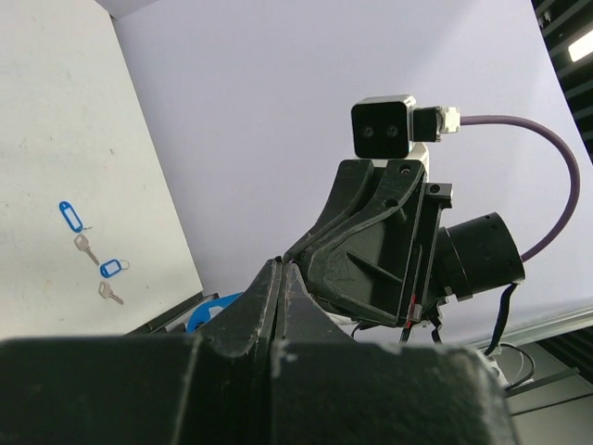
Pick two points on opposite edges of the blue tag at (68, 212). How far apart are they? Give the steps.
Actual size ≈ 5.0 cm
Edge pixels: (61, 201), (80, 231)
Size in the image = √((80 − 61)² + (231 − 201)²) = 36 px
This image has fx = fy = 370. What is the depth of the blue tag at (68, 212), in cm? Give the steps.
Depth = focal length × actual size ÷ size in the image = 370 × 5.0 ÷ 36 = 51.4 cm
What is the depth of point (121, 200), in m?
0.66
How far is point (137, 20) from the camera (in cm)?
90.6
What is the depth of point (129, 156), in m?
0.73
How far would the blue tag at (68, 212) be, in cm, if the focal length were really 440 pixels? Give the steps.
Depth = focal length × actual size ÷ size in the image = 440 × 5.0 ÷ 36 = 61.1 cm
